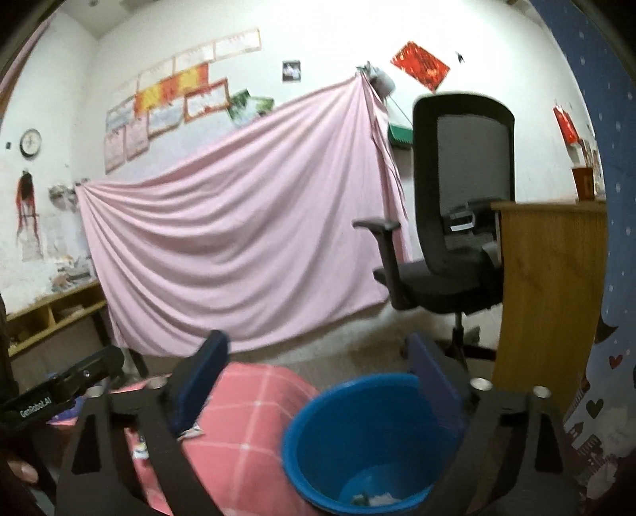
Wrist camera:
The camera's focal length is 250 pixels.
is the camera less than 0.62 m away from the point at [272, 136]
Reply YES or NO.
NO.
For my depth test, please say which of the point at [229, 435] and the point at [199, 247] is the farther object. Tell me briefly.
Probably the point at [199, 247].
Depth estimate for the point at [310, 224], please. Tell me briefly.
1.094 m.
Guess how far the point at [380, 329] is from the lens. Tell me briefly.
1.219 m or so.
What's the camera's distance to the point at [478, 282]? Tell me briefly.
Looks like 0.512 m.
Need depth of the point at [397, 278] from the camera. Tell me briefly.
It's roughly 0.661 m from the lens.
